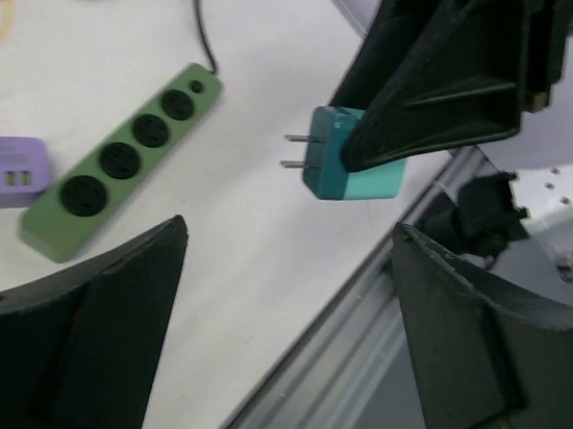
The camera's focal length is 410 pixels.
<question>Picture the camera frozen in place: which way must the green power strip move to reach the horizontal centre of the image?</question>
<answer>Right</answer>
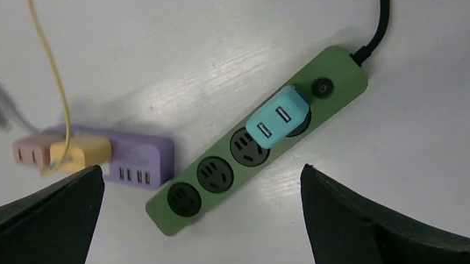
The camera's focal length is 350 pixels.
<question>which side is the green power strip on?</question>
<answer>Right</answer>
